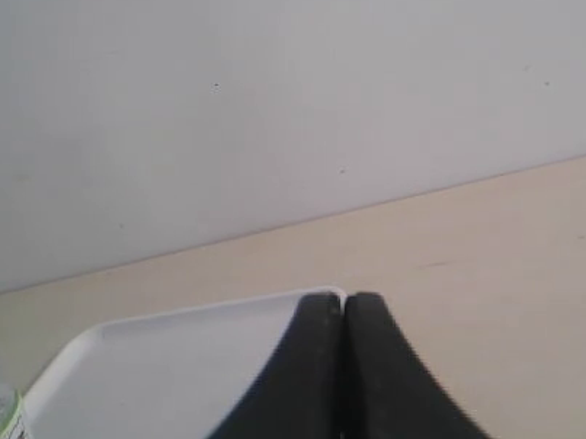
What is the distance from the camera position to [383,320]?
0.350 ft

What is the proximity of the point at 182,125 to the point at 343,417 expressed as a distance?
23.62 inches

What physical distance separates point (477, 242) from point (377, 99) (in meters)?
0.161

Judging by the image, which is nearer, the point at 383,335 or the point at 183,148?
the point at 383,335

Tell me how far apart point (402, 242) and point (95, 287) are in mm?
324

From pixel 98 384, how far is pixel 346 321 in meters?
0.521

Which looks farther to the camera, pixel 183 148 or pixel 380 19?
pixel 183 148

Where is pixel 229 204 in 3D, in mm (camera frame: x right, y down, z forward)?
(-64, -16, 722)

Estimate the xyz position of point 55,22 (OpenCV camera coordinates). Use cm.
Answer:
(-21.1, -17.6, 64.2)

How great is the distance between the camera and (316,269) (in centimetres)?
63.0

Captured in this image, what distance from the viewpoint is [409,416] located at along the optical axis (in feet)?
0.268

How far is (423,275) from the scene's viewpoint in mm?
566

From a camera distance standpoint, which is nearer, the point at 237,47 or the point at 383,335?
the point at 383,335

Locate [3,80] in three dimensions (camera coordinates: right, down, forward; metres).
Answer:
(-0.269, -0.130, 0.679)

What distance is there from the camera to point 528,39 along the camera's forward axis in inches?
23.64

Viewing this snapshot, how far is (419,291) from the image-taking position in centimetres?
54.9

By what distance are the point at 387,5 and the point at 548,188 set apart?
0.212m

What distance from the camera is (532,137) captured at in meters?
0.648

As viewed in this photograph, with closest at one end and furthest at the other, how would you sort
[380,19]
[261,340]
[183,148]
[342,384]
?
[342,384]
[261,340]
[380,19]
[183,148]

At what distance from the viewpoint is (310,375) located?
0.299 ft

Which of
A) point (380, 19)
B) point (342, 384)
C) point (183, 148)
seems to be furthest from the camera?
point (183, 148)

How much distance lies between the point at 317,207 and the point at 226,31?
0.641 feet

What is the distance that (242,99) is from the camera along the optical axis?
66.1cm
